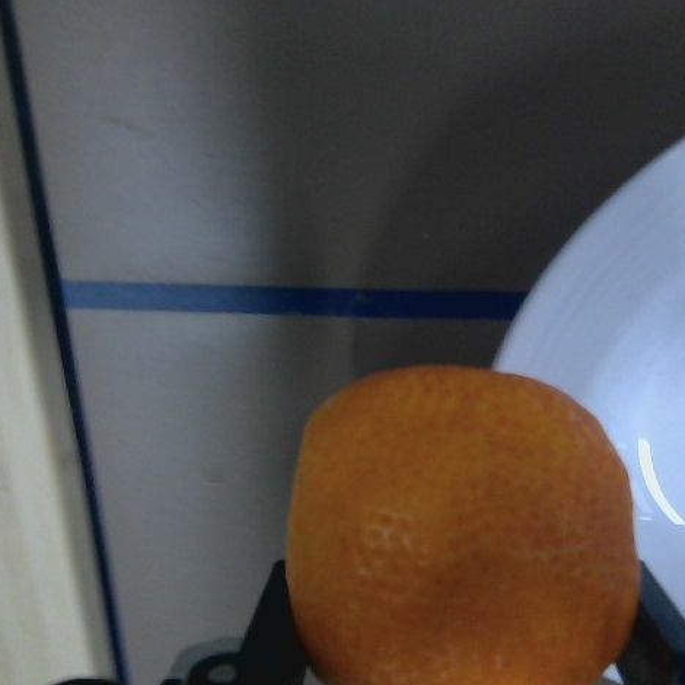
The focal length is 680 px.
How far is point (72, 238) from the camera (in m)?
0.212
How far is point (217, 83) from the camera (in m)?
0.191
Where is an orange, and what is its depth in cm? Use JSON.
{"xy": [464, 558], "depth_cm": 11.9}
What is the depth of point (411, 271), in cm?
21.4
